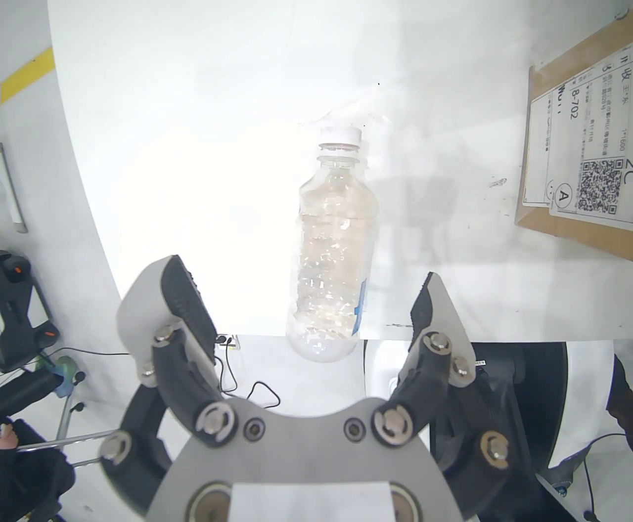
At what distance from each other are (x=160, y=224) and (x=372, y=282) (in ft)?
0.783

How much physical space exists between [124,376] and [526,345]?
190.1 cm

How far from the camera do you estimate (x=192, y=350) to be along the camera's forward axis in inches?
3.37

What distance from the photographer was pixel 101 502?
1910 millimetres

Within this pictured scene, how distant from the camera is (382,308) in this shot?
0.771 feet

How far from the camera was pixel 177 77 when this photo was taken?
211 millimetres

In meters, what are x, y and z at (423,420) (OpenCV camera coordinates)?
(0.032, 0.043, 0.063)

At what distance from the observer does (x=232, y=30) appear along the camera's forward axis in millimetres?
189

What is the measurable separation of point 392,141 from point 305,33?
110 mm

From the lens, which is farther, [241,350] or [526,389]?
[241,350]

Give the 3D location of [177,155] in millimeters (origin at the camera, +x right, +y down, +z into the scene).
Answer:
(-132, -109, 234)

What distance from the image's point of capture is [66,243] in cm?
113.8

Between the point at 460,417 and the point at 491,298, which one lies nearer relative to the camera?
the point at 460,417

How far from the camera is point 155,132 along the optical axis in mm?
232

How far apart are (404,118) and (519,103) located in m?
0.085

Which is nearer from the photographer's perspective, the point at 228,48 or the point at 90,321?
the point at 228,48

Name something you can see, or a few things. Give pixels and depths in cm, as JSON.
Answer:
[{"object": "white cap", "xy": [340, 136], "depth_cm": 15.5}]

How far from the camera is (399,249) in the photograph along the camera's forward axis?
0.215 m
